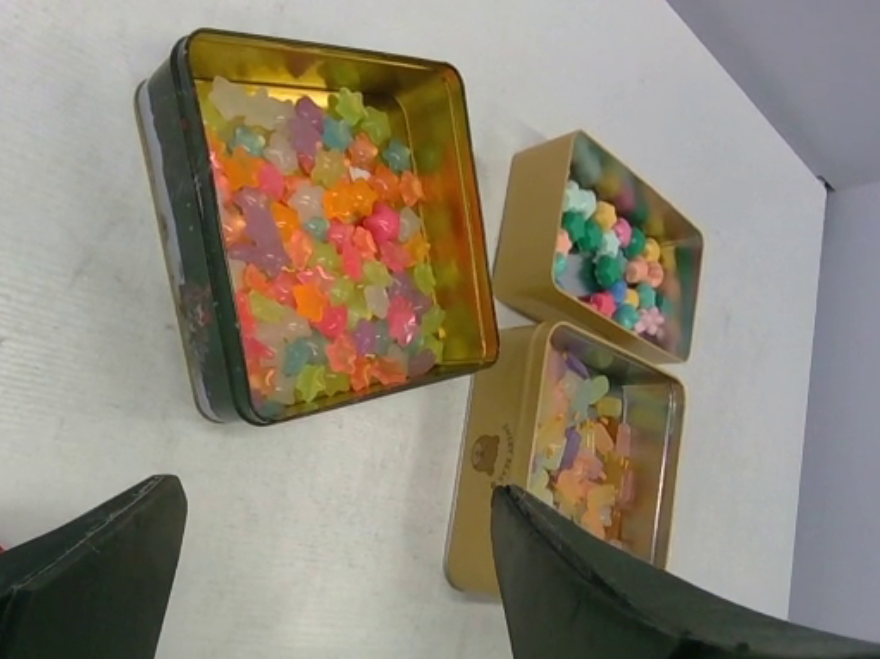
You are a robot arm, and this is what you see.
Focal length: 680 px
Q: left shift needed to align gripper with the gold tin near x=543, y=167? Answer yes or no.
A: No.
Q: The gold tin near x=543, y=167 — how far ahead of the fingertips along the approach axis? Report lengths in inches.
A: Approx. 13.5 in.
